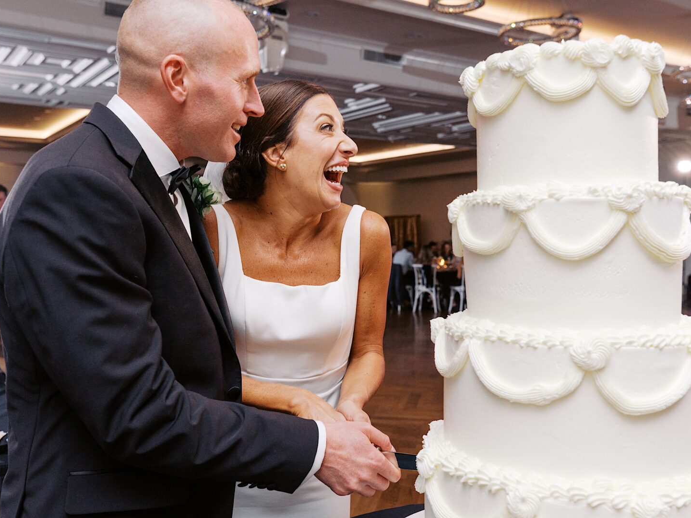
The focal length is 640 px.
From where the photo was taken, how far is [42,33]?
6.96 m

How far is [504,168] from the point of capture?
1.35 m

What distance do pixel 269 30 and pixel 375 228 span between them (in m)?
4.92

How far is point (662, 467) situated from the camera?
124 cm

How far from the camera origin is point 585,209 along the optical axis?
124 centimetres

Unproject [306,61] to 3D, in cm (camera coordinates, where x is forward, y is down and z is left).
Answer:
(891, -277, 54)

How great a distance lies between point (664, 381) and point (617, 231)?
31 cm

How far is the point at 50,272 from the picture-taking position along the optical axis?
3.18ft

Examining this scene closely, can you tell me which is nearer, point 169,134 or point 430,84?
point 169,134

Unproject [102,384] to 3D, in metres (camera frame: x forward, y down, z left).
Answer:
(1.00, 0.20, 0.38)

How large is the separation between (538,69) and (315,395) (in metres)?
0.95

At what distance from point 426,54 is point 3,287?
9577 millimetres

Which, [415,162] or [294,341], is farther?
[415,162]

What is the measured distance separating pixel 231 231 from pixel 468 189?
651 inches

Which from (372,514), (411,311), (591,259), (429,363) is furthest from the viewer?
(411,311)

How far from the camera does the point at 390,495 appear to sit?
2.24 metres

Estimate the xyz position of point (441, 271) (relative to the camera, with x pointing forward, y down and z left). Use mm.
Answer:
(13446, 258, -2027)

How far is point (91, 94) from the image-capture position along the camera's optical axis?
9009 millimetres

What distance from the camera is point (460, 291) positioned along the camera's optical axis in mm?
12457

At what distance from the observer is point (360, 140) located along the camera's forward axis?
52.5 ft

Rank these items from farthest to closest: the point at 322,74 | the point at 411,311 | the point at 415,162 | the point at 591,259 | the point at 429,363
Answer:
the point at 415,162
the point at 411,311
the point at 322,74
the point at 429,363
the point at 591,259

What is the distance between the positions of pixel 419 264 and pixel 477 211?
39.7 feet

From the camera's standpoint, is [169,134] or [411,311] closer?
[169,134]
